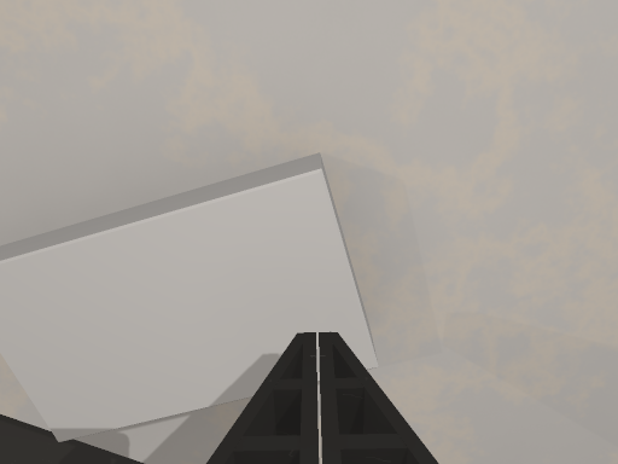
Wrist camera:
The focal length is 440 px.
Which is more close to camera, the spot at pixel [535, 371] or the box at pixel [178, 300]?
Answer:
the box at pixel [178, 300]
What's the distance to the spot at pixel [607, 340] from the camera position? I need it in inches.
Answer:
approx. 6.7 in
How far is the spot at pixel [76, 388] from where the picture was taken? I need it in inches.
Answer:
approx. 5.9 in
Measure how far the spot at pixel [207, 218] and the box at pixel [178, 300] are from each other. I need it in inches.
Answer:
approx. 1.2 in
From the camera, how far is the spot at pixel [159, 186]? I need it in inches.
Answer:
approx. 5.9 in
Work out how far the spot at pixel [207, 218] is from the camera's viewpoint. I need it in inches.
Answer:
approx. 5.0 in
Quick one: depth of the spot at pixel [198, 429]? I need it in inches.
Answer:
approx. 7.4 in
From the camera, how far is the spot at pixel [400, 277]? I need it in inches.
Answer:
approx. 6.4 in
